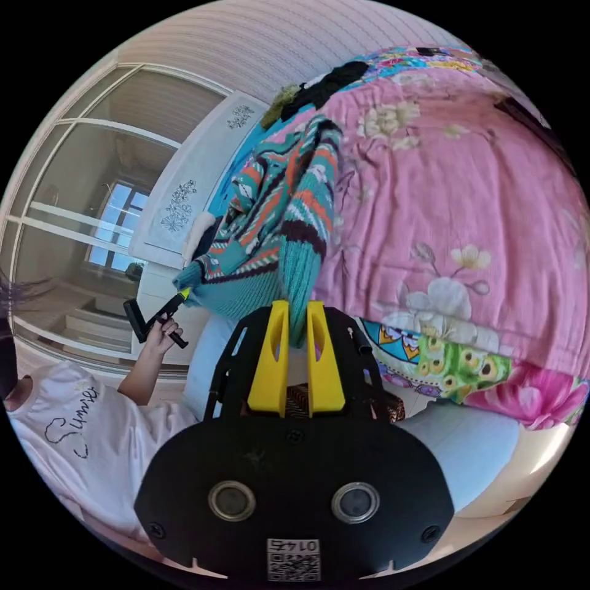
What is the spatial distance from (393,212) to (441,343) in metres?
0.18

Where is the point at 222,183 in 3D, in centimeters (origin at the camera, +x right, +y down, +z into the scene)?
(-61.5, -97.7, 115.2)

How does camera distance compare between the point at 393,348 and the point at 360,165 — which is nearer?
the point at 393,348

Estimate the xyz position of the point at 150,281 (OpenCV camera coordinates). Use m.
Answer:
(-1.202, -0.165, 1.118)

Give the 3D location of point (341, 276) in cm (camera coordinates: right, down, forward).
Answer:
(6.5, -3.7, 24.1)

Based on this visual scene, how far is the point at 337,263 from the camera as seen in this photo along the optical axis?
0.800ft

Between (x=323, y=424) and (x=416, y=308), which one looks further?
(x=416, y=308)

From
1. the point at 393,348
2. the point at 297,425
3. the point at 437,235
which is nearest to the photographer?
the point at 297,425

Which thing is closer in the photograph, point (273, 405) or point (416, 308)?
point (273, 405)

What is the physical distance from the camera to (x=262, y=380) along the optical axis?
0.222ft

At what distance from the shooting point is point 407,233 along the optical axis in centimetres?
17.9

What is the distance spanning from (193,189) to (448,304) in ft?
5.26

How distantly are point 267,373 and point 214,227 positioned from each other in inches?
37.98

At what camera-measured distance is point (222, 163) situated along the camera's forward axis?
1110mm

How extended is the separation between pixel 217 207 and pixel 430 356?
1336mm

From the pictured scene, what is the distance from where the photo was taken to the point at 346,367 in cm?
7.2

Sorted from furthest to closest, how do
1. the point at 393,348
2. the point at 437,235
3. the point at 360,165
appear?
the point at 360,165
the point at 393,348
the point at 437,235

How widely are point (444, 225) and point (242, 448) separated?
257 mm

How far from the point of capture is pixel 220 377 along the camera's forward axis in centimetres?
6.8

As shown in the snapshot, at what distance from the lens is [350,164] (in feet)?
0.89

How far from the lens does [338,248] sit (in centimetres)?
24.5

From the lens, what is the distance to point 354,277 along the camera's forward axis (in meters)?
0.23
